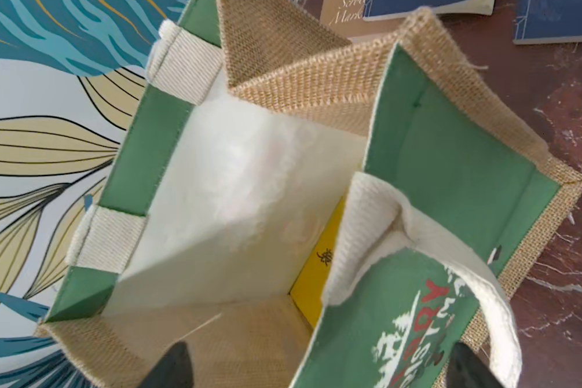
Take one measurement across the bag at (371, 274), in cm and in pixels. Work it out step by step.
Actual size: about 22.8 cm
Edges: (109, 177), (514, 327)
Apparent size = sqrt((514 - 109)^2 + (327 - 177)^2) = 432 px
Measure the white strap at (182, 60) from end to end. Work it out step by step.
Actual size: about 3.6 cm
Edges: (166, 92), (196, 36)
Apparent size = sqrt((196 - 166)^2 + (92 - 36)^2) = 64 px
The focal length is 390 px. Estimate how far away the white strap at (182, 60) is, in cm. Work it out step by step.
Distance = focal length * actual size / apparent size = 390 * 3.6 / 64 = 21.9 cm
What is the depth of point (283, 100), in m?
0.173
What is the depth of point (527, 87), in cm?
32.1
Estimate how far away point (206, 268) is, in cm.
30.6
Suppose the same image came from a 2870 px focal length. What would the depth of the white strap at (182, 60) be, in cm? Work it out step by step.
Distance = focal length * actual size / apparent size = 2870 * 3.6 / 64 = 161.4 cm
